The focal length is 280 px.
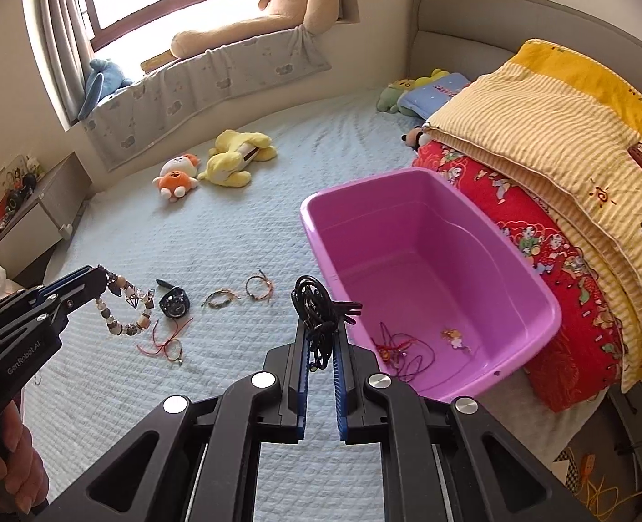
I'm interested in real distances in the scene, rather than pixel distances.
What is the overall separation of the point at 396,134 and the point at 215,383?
37.58 inches

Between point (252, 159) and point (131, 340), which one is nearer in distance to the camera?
point (131, 340)

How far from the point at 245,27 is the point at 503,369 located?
4.672ft

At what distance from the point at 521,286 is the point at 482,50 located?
3.505 feet

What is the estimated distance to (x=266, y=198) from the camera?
29.73 inches

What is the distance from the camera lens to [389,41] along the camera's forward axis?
1.093 metres

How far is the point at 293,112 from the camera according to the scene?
1149 mm

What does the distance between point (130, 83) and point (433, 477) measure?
1763 mm

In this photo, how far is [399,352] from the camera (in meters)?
0.439

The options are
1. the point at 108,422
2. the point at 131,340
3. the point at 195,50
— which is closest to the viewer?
the point at 108,422

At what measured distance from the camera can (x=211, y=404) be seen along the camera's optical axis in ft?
0.240

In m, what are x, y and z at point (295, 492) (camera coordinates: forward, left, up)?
(0.309, 0.037, -0.343)

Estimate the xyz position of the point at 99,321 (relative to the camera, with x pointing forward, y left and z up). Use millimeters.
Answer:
(548, 575, -157)

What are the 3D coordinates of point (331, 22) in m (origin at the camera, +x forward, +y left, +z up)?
(0.903, -0.050, 1.056)

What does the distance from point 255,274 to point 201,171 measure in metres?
0.559

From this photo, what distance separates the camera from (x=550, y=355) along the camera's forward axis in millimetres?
286

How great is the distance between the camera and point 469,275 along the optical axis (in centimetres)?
42.7

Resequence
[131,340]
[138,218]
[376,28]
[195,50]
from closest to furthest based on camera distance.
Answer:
[131,340] → [138,218] → [195,50] → [376,28]

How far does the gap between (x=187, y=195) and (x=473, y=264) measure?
841 millimetres

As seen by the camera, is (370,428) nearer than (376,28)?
Yes

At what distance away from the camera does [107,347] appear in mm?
500

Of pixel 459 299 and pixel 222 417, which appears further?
pixel 459 299

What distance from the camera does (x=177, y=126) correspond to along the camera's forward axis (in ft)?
3.365
